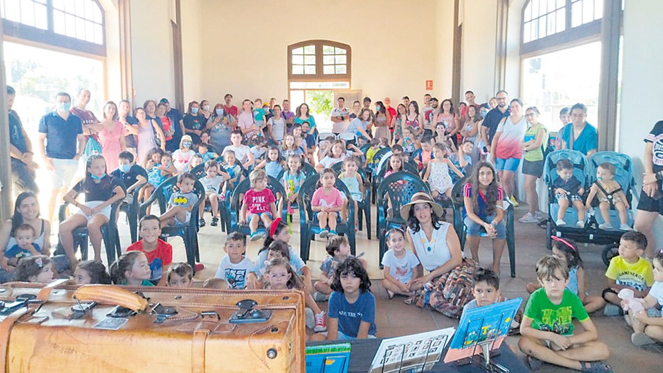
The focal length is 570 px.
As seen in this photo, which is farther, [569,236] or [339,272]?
[569,236]

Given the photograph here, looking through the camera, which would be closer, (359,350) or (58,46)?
(359,350)

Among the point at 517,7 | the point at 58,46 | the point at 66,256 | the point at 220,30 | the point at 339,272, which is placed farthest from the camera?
the point at 220,30

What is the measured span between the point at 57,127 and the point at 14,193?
0.91 metres

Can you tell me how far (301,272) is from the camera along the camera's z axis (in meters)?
4.10

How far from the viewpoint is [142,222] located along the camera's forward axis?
160 inches

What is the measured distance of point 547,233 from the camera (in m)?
5.51

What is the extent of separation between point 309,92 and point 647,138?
33.2 feet

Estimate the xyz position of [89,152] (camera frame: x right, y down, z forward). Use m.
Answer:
(-2.83, -0.40, 6.66)

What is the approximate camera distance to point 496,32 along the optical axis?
29.4 feet

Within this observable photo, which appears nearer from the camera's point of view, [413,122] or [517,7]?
[517,7]

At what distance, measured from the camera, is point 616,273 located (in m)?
3.94

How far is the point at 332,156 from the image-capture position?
740 cm

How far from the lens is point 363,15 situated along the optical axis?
13.7 metres

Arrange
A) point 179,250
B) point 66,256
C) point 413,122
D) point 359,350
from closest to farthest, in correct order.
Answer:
point 359,350, point 66,256, point 179,250, point 413,122

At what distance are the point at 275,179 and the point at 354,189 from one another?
93 centimetres

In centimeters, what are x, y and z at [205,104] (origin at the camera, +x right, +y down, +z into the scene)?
(-229, -149, 1035)

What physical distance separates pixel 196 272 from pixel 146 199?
2.21m

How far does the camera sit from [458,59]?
1143cm

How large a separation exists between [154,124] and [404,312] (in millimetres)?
5537

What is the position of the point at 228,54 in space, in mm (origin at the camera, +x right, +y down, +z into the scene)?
(-2471, -3154, 13648)

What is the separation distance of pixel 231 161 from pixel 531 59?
4768 millimetres

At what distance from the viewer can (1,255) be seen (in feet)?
13.1
